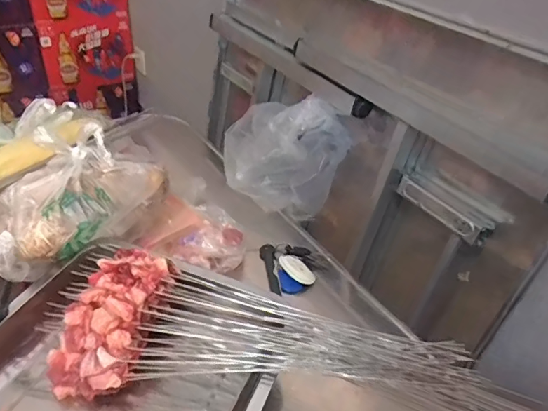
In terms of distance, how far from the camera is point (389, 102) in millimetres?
606

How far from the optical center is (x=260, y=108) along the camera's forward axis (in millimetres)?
706

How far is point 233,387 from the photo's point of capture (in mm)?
462

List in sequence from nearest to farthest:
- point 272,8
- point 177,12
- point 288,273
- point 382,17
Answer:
1. point 288,273
2. point 382,17
3. point 272,8
4. point 177,12

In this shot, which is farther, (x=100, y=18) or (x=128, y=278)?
(x=100, y=18)

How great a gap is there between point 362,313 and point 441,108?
29.7 cm

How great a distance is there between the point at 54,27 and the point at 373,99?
3.834ft

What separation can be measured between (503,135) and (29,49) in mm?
1383

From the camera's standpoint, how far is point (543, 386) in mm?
577

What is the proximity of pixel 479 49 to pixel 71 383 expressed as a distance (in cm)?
56.4

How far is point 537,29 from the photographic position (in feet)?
1.420

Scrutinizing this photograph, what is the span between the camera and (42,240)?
432mm

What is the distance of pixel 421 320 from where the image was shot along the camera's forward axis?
670 millimetres

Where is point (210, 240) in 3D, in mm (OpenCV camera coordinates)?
(-81, 45, 567)

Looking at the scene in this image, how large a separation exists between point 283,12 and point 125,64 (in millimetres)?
909

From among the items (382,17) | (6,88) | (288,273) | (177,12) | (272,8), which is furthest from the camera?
(6,88)

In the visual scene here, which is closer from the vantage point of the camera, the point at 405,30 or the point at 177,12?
the point at 405,30

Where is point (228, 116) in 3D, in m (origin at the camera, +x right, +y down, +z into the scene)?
(-0.098, -0.191, 0.954)

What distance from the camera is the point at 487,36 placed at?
1.692 ft

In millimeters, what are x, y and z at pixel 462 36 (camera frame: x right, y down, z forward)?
(229, -205, 546)

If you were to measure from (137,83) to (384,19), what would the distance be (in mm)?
1172

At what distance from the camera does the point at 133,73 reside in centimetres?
153.9

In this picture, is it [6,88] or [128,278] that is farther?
[6,88]
